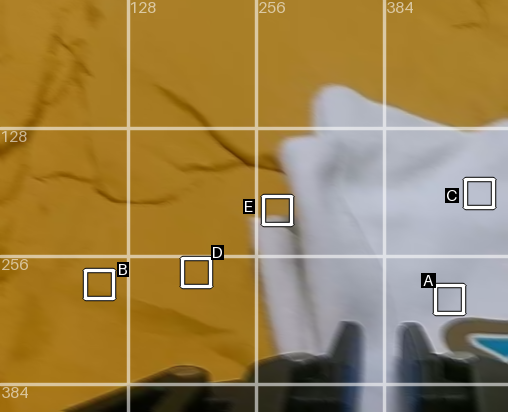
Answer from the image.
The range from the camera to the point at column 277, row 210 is 9.1 inches.
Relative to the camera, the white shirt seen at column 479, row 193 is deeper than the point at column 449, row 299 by 1.4 inches.
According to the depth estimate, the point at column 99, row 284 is 8.1 inches from the camera.
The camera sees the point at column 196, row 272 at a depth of 8.2 inches.
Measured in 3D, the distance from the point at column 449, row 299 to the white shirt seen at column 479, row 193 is 2.3 inches.
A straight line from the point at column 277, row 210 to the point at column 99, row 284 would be 3.3 inches long.
